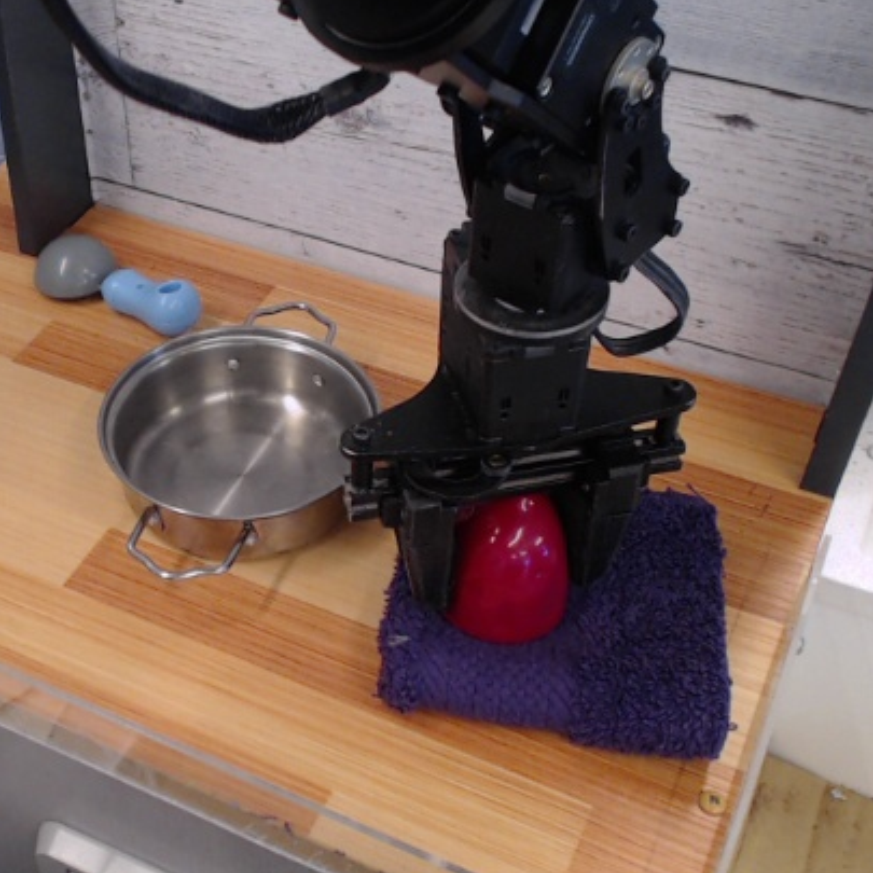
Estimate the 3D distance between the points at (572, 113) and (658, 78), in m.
0.027
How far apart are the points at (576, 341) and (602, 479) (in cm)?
5.3
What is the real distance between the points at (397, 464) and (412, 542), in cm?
2.3
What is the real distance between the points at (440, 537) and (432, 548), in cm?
0.5
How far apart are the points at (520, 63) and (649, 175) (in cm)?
6.1
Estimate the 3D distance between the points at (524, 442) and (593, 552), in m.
0.055
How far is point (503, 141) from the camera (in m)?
0.336
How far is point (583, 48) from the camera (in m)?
0.272
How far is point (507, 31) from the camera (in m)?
0.260
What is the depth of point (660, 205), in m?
0.326
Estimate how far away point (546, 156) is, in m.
0.323
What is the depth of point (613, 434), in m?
0.381
